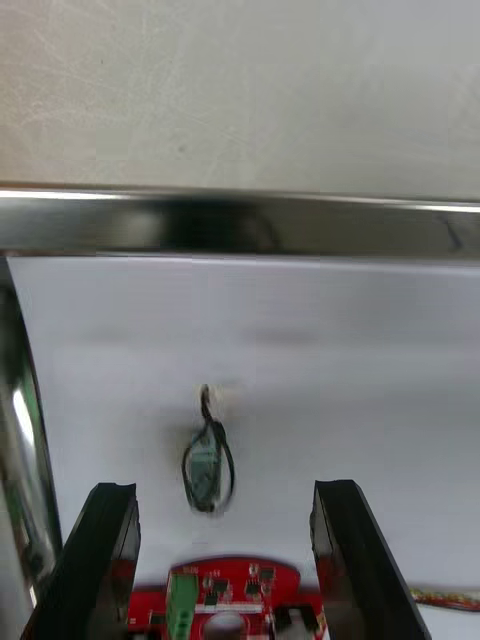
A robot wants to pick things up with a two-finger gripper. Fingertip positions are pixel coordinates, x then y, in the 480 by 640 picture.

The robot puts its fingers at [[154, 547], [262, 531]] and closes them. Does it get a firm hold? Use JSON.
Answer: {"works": false, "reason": "misses"}

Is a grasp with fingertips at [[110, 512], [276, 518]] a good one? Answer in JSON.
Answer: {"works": false, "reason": "slips"}

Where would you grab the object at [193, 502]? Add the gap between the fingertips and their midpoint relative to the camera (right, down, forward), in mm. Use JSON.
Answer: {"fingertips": [[150, 474], [253, 468]], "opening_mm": 34, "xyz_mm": [-9, 54, 131]}

